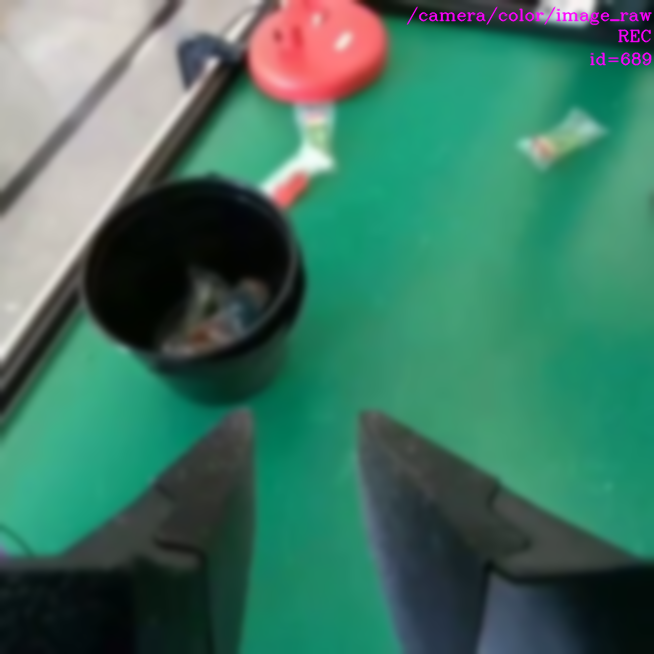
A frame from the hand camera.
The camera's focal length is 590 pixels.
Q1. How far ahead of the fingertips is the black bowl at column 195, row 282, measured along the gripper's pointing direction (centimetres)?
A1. Only counting the approach direction, the black bowl at column 195, row 282 is forward of the fingertip plane by 37.1cm.

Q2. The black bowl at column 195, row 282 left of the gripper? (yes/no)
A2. yes

